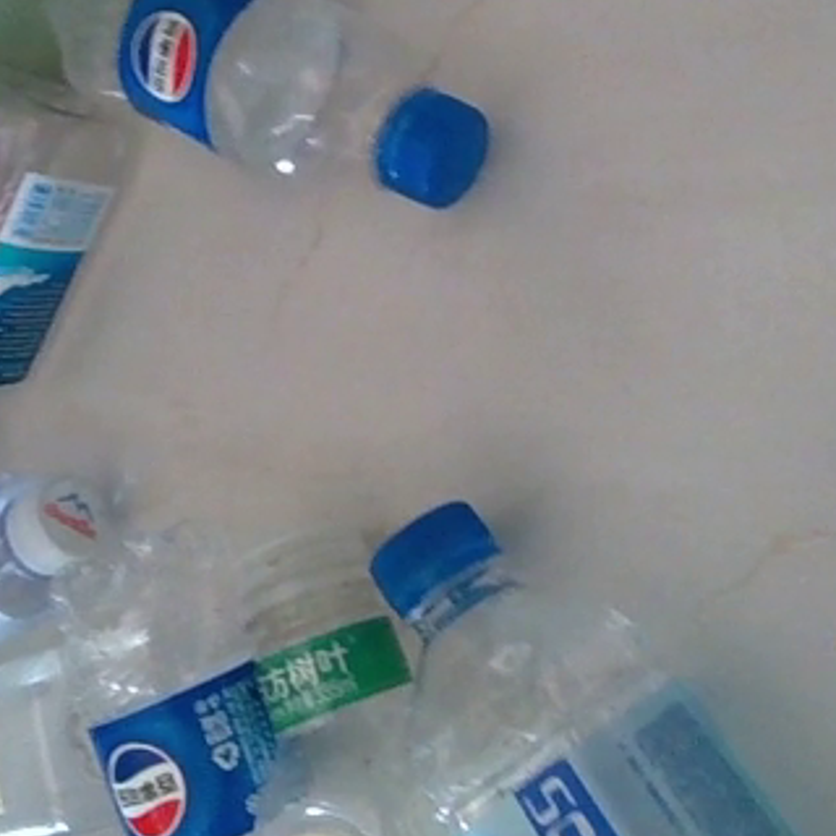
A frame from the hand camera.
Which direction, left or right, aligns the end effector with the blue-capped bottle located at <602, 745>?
Looks like right.
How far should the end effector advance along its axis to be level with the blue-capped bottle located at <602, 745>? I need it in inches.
Around 3.1 inches forward.
